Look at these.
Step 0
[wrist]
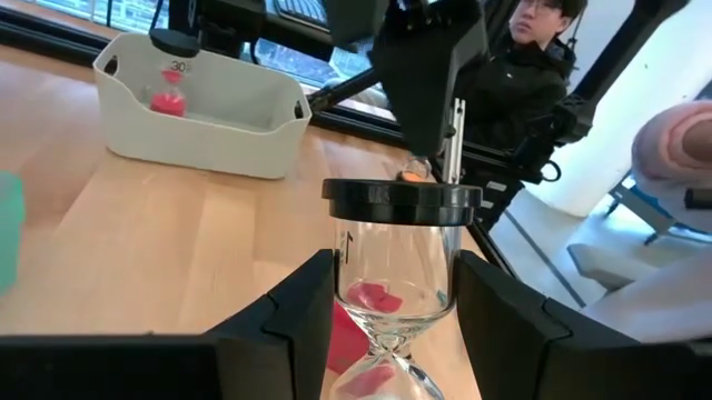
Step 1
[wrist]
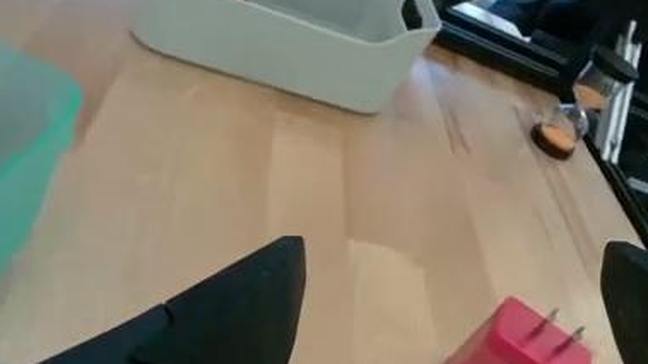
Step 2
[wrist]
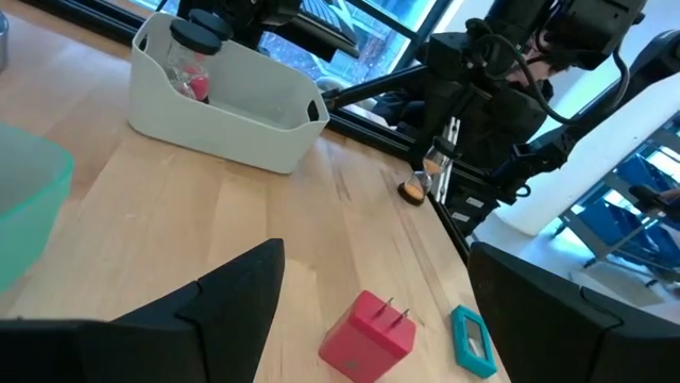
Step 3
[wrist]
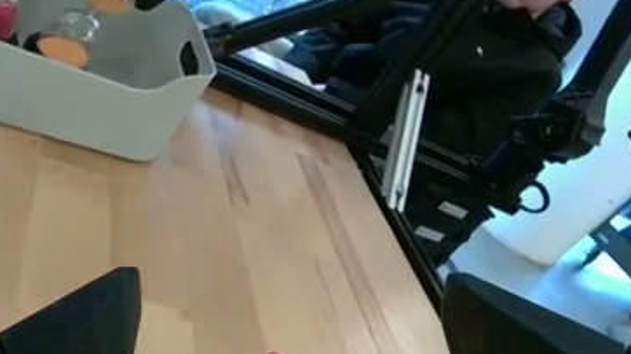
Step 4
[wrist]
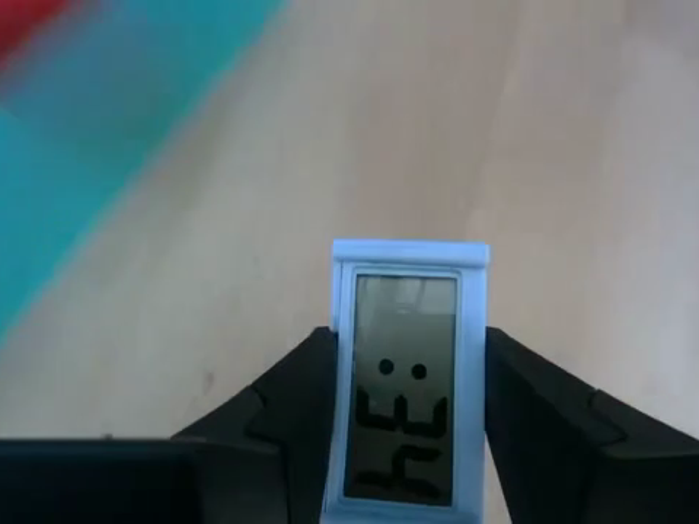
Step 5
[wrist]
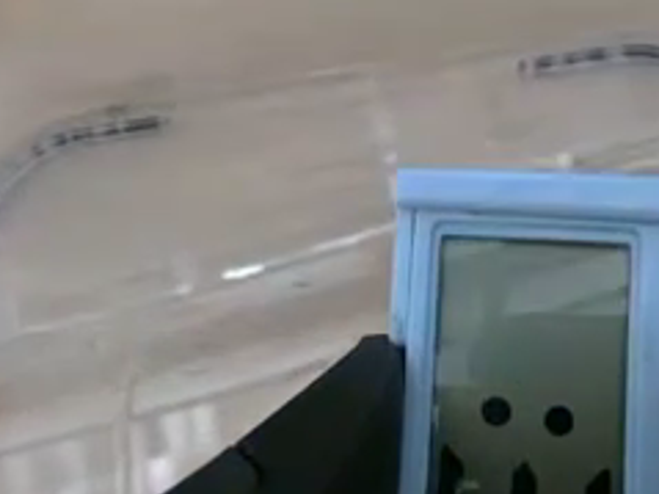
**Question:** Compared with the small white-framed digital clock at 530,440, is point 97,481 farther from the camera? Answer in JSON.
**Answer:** {"answer": true}

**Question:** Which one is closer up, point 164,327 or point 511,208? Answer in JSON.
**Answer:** {"answer": "point 511,208"}

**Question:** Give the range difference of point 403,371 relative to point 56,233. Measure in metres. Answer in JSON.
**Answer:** {"answer_m": -0.066}

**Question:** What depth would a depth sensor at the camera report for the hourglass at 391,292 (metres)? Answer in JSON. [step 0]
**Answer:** {"answer_m": 0.091}

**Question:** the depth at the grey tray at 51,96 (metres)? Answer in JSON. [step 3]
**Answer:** {"answer_m": 0.331}

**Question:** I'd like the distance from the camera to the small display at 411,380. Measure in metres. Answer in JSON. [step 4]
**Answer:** {"answer_m": 0.094}

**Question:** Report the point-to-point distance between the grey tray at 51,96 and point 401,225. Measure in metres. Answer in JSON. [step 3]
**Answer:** {"answer_m": 0.356}

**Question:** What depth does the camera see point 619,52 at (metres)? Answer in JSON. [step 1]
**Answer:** {"answer_m": 0.549}

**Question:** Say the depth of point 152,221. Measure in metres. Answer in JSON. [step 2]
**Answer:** {"answer_m": 0.265}

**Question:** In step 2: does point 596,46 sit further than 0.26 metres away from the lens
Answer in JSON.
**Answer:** {"answer": true}

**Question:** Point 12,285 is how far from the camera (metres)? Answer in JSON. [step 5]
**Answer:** {"answer_m": 0.164}

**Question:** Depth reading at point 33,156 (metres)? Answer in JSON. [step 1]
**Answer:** {"answer_m": 0.189}

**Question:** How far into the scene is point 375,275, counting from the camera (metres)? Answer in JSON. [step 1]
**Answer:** {"answer_m": 0.297}

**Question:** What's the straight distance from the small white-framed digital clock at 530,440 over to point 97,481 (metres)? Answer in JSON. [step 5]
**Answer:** {"answer_m": 0.087}

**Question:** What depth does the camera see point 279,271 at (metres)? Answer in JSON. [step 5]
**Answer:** {"answer_m": 0.152}

